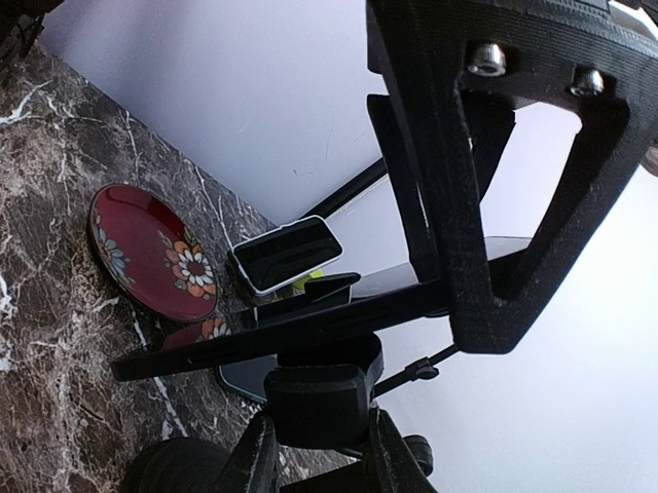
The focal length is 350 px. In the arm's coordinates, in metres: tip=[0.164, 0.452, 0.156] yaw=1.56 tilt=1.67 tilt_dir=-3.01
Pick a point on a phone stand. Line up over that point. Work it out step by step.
Phone stand: pixel (319, 403)
Going straight down, the gripper lands: below the image
Offset right in the image ≈ -0.014 m
Offset up in the image ≈ -0.009 m, after correcting for the viewing angle (in raw pixels, the point is above the landing spot)
Image right, in the arm's axes = (cos(yaw), sin(yaw)) = (cos(1.56), sin(1.56)) = (0.011, 1.000)
Image up, in the arm's axes = (-sin(yaw), cos(yaw)) = (-1.000, 0.011)
Move = offset right × image right + offset up × image up = -0.014 × (0.011, 1.000) + (-0.009) × (-1.000, 0.011) = (0.009, -0.014) m
Goal = tip + move = (0.164, 0.452) + (0.009, -0.014) = (0.173, 0.438) m
Length of the move = √(0.009² + (-0.014)²) = 0.017 m
Lined up before moving (within 0.02 m)? 0.017 < 0.02, so yes
